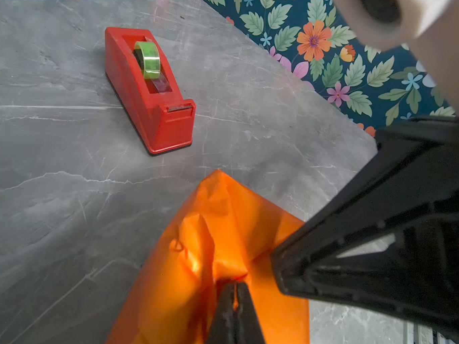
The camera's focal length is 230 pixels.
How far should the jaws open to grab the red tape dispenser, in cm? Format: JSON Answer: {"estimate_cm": 7.5}
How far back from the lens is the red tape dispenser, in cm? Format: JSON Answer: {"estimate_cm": 26.5}
